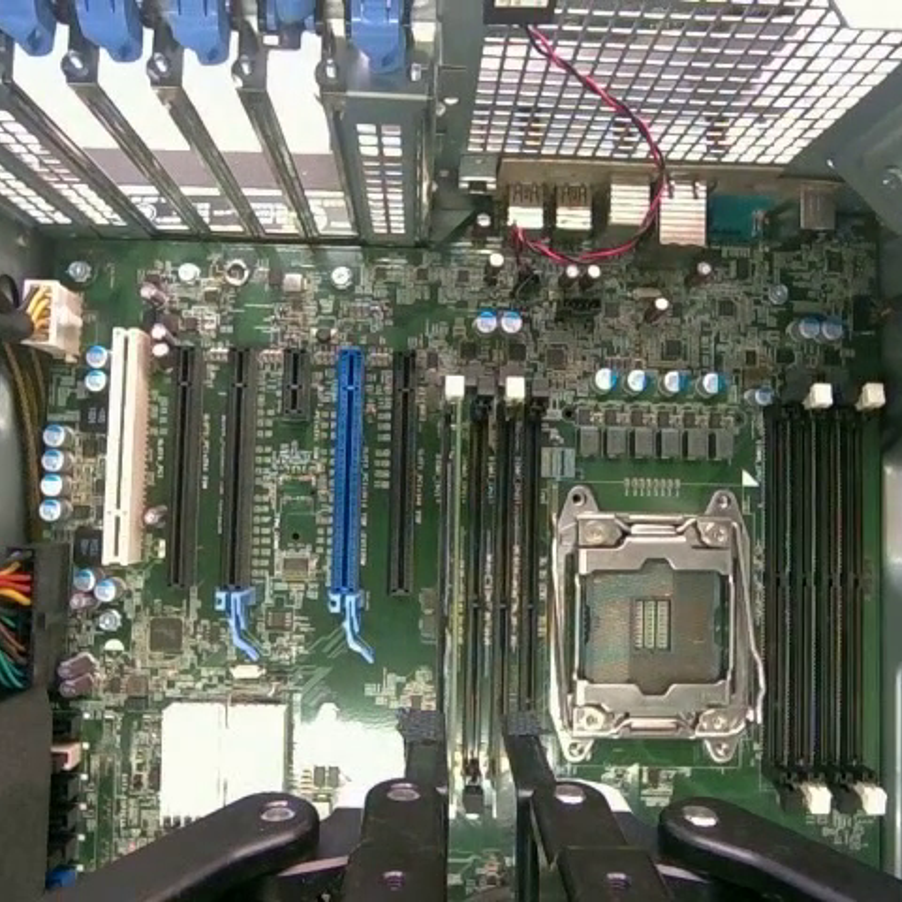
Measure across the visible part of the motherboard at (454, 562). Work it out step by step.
True size ~ 30.6 cm
Edges: (77, 574), (875, 550)
Apparent size = sqrt((875 - 77)**2 + (574 - 550)**2) = 798 px
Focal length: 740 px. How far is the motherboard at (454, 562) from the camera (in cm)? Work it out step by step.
Depth = focal length * true size / apparent size = 740 * 30.6 / 798 = 28.4 cm
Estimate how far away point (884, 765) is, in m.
0.28
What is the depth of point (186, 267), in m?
0.29
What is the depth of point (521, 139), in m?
0.24
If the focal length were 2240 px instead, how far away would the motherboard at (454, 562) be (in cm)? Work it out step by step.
Depth = focal length * true size / apparent size = 2240 * 30.6 / 798 = 85.9 cm
